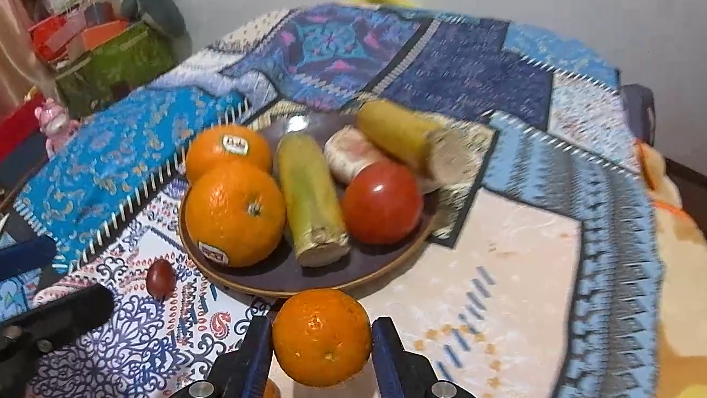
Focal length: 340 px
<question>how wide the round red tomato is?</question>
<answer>Just about 4.6 cm.</answer>
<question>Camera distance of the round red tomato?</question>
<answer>Its depth is about 18.0 cm.</answer>
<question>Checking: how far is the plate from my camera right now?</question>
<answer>The depth is 20.1 cm.</answer>
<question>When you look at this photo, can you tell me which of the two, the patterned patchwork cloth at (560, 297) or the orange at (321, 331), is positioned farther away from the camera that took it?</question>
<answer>Probably the patterned patchwork cloth.</answer>
